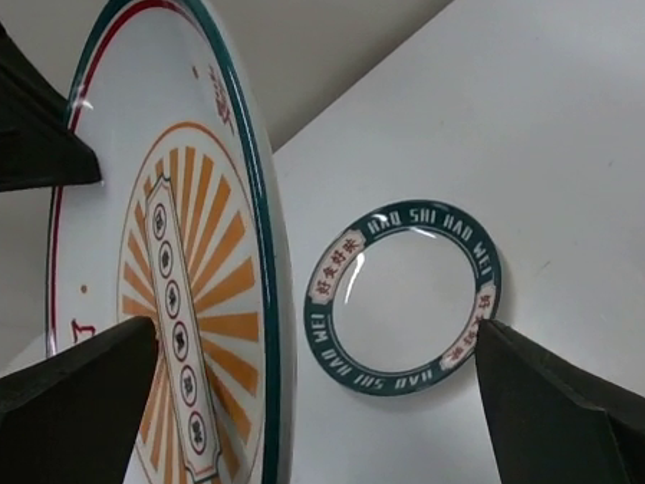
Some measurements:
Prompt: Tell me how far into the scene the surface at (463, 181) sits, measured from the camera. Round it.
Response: 0.57 m

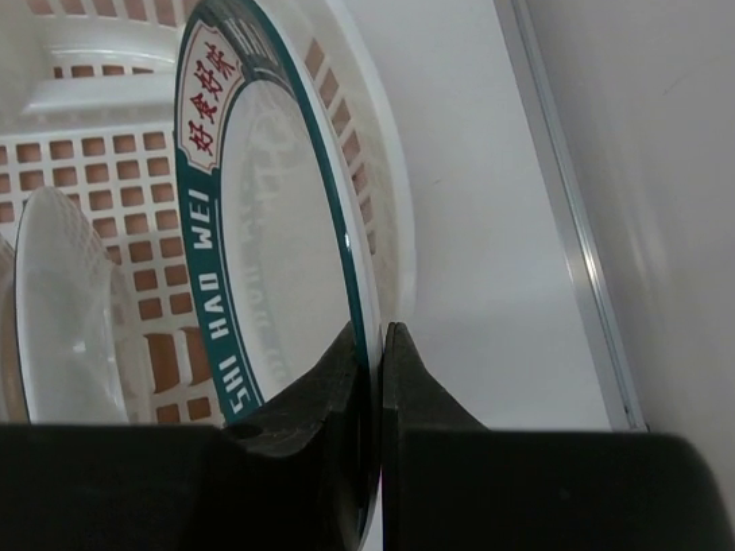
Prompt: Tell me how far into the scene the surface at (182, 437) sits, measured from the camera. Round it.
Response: 0.03 m

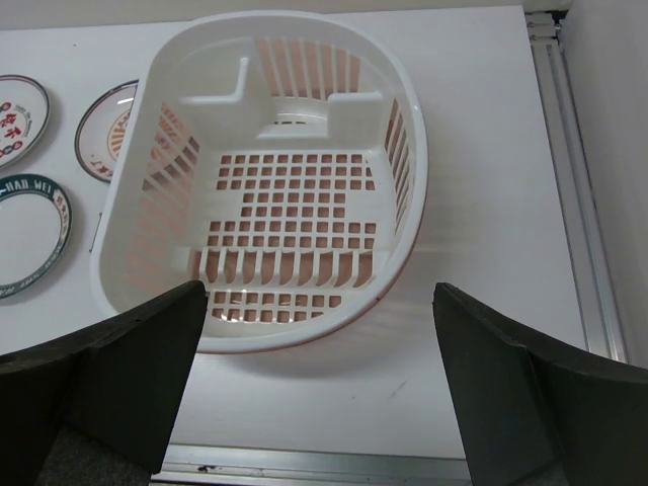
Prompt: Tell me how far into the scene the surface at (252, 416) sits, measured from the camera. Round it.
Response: 0.48 m

